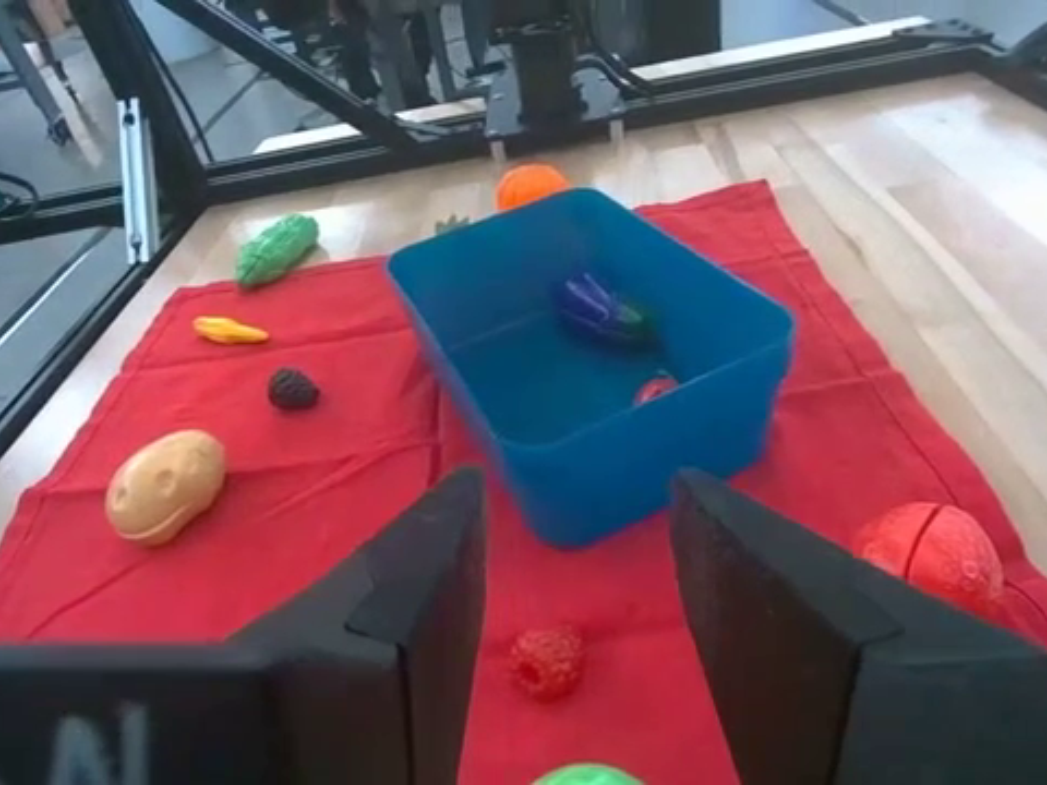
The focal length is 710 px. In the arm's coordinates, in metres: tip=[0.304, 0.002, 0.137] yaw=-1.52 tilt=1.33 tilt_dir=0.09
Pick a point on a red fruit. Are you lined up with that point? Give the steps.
Red fruit: at (548, 650)
Spot straight below the gripper: below the picture
Error right in the picture ≈ -0.025 m
Error up in the picture ≈ 0.068 m
Picture right, in the arm's axes = (cos(yaw), sin(yaw)) = (cos(-1.52), sin(-1.52)) = (0.051, -0.999)
Picture up, in the arm's axes = (-sin(yaw), cos(yaw)) = (0.999, 0.051)
Move = error right * picture right + error up * picture up = -0.025 * (0.051, -0.999) + 0.068 * (0.999, 0.051) = (0.067, 0.028) m
Goal = tip + move = (0.304, 0.002) + (0.067, 0.028) = (0.371, 0.030) m
Distance to move = sqrt(0.067^2 + 0.028^2) = 0.073 m
Lined up (within 0.02 m)? 0.073 >= 0.02, so no
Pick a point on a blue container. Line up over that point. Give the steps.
Blue container: at (592, 450)
Spot straight below the gripper: below the picture
Error right in the picture ≈ 0.000 m
Error up in the picture ≈ 0.115 m
Picture right, in the arm's axes = (cos(yaw), sin(yaw)) = (cos(-1.52), sin(-1.52)) = (0.051, -0.999)
Picture up, in the arm's axes = (-sin(yaw), cos(yaw)) = (0.999, 0.051)
Move = error right * picture right + error up * picture up = 0.000 * (0.051, -0.999) + 0.115 * (0.999, 0.051) = (0.115, 0.006) m
Goal = tip + move = (0.304, 0.002) + (0.115, 0.006) = (0.419, 0.008) m
Distance to move = sqrt(0.115^2 + 0.006^2) = 0.115 m
Lined up to begin with (within 0.02 m)? 0.115 >= 0.02, so no
